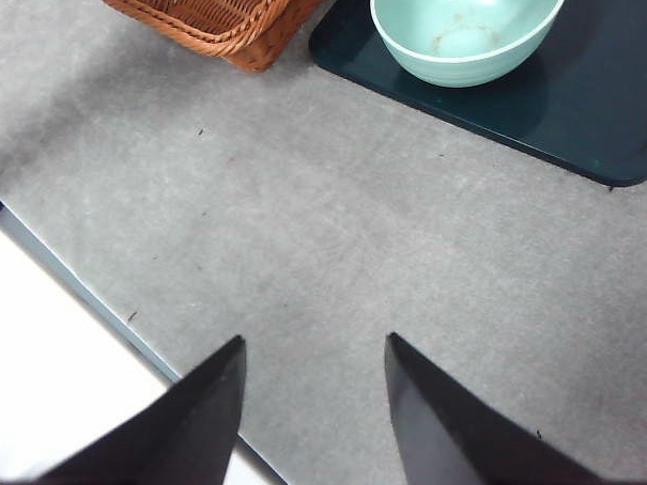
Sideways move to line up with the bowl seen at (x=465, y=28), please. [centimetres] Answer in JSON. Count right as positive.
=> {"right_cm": 11.3}
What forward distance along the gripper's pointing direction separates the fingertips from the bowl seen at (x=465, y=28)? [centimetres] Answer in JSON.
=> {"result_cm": 28.8}
